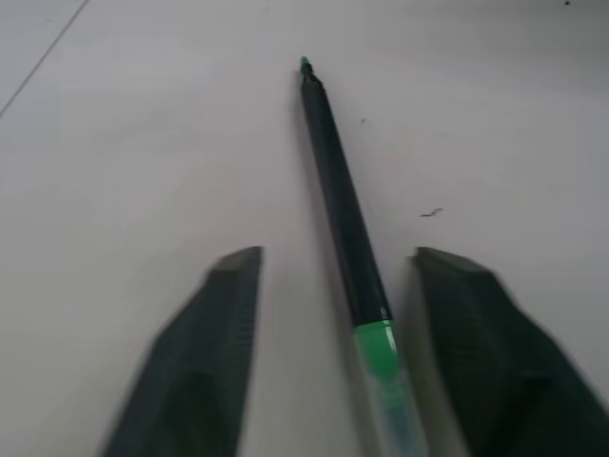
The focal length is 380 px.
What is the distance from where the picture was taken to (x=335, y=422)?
0.290ft

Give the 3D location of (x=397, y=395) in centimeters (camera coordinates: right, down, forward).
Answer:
(2.0, 3.6, 8.3)

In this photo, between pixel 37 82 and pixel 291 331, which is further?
pixel 37 82

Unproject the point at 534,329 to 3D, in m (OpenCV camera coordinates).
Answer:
(0.041, 0.018, 0.068)

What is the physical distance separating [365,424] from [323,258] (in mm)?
44

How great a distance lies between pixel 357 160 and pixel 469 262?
50 mm

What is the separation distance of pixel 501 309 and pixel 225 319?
52 mm

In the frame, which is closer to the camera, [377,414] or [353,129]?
[377,414]

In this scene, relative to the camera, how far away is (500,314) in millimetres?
71

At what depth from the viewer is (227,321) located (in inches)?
2.75

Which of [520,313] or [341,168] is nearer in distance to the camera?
[520,313]

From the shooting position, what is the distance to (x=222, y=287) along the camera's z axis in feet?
0.261

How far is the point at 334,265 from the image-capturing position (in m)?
0.108

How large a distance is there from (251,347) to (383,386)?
0.031m

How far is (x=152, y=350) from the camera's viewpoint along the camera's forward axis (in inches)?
2.80

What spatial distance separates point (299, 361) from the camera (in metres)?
0.096

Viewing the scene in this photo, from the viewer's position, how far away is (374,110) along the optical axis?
0.132 m

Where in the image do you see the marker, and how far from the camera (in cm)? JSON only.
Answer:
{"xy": [344, 216], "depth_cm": 10.1}
